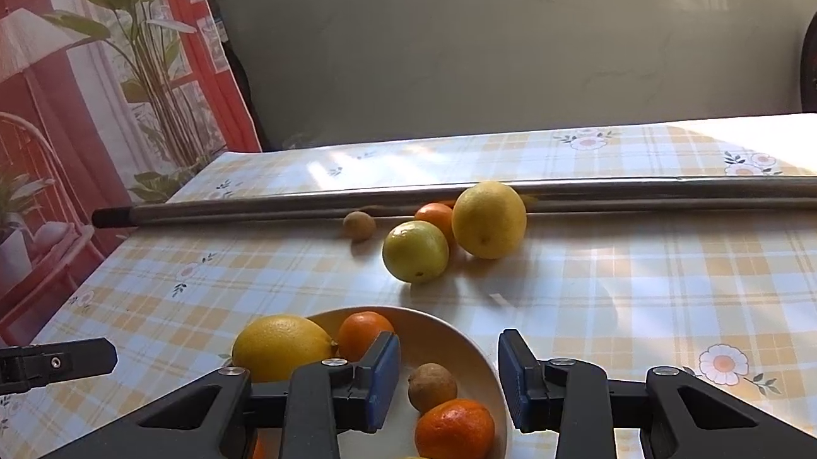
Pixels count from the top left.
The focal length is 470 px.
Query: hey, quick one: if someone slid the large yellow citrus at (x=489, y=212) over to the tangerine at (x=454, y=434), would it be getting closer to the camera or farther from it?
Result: Closer
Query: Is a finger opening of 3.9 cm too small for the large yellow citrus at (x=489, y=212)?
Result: Yes
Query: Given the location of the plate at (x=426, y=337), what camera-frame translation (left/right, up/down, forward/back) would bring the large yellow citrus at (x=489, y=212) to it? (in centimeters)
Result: Left 4 cm, down 8 cm and back 5 cm
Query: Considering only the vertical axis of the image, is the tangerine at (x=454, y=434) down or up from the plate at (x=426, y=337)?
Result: Down
